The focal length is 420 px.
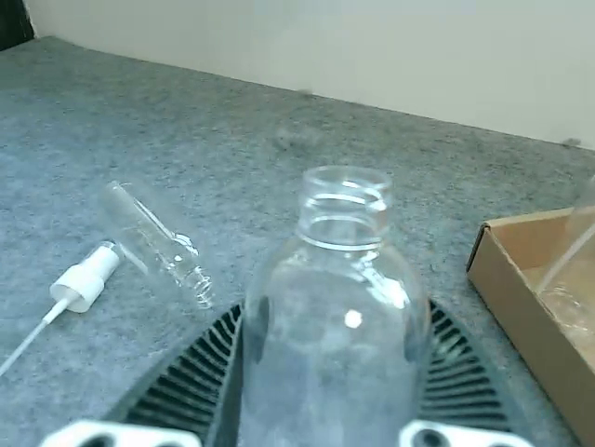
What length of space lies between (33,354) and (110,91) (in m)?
0.352

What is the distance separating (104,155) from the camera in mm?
376

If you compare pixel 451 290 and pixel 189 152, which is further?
pixel 189 152

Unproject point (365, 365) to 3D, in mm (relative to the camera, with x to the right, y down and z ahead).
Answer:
(16, 38, 114)

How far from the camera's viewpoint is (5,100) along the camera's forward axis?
1.533 ft

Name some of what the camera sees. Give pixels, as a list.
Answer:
- uncapped clear bottle (341,237)

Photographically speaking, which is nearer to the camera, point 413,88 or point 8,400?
point 8,400

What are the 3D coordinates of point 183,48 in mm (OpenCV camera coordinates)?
(-159, -222, 534)

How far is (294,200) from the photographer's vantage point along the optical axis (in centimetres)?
32.4

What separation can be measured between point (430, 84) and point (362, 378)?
1.207 ft

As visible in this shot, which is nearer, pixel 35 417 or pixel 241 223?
pixel 35 417

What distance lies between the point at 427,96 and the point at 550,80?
109 millimetres

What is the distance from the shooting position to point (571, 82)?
360 mm

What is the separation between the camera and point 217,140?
0.397 metres

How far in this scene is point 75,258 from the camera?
0.274 metres

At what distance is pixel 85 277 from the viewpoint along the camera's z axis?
23.8cm

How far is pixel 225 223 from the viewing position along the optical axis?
0.991ft

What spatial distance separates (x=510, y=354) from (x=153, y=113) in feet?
1.289
